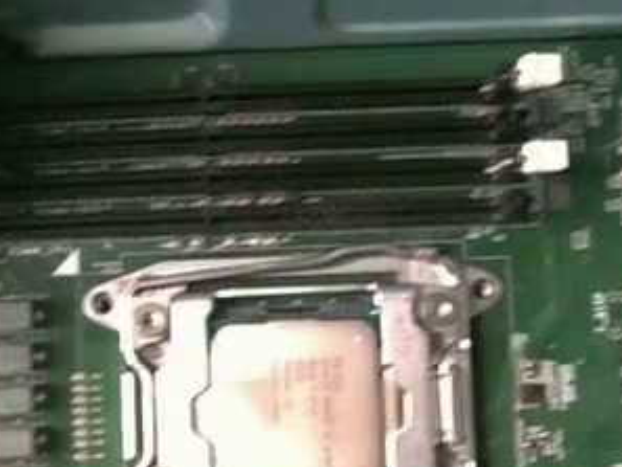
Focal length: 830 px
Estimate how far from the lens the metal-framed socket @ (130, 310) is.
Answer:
20.0 cm
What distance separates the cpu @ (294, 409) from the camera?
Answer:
19.4 cm
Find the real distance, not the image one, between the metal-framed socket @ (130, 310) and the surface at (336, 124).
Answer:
6.9 cm
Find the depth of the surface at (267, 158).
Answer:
21.1 cm
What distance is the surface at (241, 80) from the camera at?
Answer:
21.4 cm
